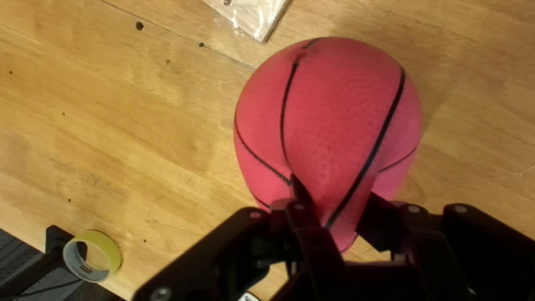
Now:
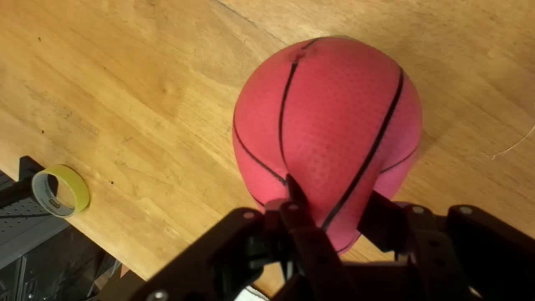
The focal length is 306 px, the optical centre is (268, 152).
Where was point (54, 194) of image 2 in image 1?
[84, 259]
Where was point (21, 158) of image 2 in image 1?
[47, 228]
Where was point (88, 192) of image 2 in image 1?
[119, 253]
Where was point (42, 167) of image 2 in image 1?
[71, 234]
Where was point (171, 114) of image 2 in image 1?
[202, 169]
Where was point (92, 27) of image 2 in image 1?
[117, 98]
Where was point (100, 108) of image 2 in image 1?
[129, 171]
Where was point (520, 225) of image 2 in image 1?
out of view
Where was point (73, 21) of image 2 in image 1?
[98, 94]
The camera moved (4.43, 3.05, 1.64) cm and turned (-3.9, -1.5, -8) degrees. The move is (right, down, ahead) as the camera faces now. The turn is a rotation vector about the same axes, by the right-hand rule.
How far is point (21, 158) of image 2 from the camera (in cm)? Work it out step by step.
In image 1: (47, 228)
Lens distortion: small
Without the rotation = (47, 228) rotated by (3.9, 1.5, 8) degrees = (55, 175)
Disparity in x = 55 - 21 = 34 px
Pixels from centre = 55 - 268 = -213 px
Depth = (focal length * move right - pixels from centre * move ahead) / disparity = (306 * 4.43 - (-213) * 1.64) / 34 = (1355.58 - (-349.32)) / 34 = 1704.9 / 34 = 50.1 cm
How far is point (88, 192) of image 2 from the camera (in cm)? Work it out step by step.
In image 1: (119, 253)
Lens distortion: small
Without the rotation = (119, 253) rotated by (3.9, 1.5, 8) degrees = (121, 209)
Disparity in x = 121 - 88 = 33 px
Pixels from centre = 121 - 268 = -147 px
Depth = (focal length * move right - pixels from centre * move ahead) / disparity = (306 * 4.43 - (-147) * 1.64) / 33 = (1355.58 - (-241.08)) / 33 = 1596.66 / 33 = 48.4 cm
